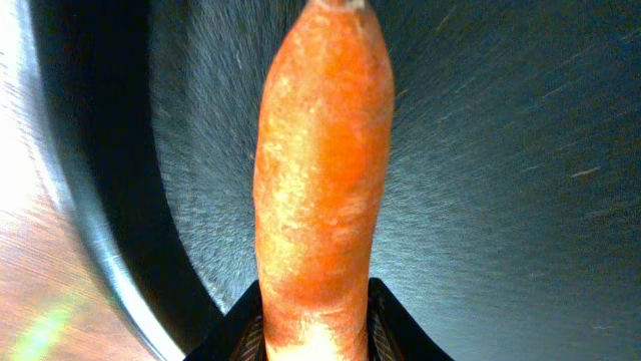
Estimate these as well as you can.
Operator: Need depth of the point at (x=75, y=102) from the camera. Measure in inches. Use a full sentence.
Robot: The z-distance from the camera to the point at (x=75, y=102) is 2.9 in.
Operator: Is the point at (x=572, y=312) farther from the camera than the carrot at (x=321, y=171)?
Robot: Yes.
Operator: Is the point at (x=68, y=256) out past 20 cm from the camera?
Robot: No.
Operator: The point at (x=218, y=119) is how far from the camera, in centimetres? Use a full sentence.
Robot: Looking through the camera, the point at (x=218, y=119) is about 8.0 cm away.
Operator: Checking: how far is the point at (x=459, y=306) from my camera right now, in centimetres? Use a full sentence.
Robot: The distance from the camera to the point at (x=459, y=306) is 12.3 cm.
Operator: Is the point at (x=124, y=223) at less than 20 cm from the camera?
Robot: Yes.
